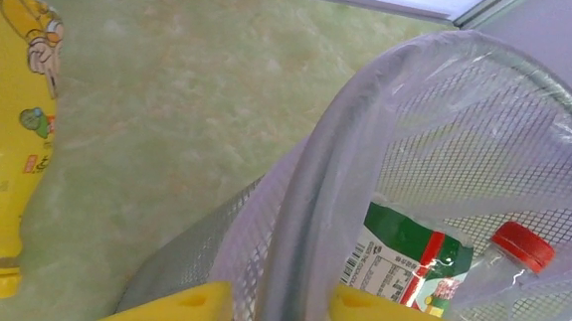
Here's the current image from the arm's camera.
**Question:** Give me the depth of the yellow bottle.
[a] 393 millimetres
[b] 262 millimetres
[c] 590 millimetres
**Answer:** [b]

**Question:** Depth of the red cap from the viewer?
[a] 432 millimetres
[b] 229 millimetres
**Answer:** [b]

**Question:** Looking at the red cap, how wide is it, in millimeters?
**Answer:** 17 millimetres

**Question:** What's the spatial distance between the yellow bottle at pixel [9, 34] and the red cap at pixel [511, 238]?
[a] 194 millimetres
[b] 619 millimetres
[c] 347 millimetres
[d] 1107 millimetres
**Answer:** [c]

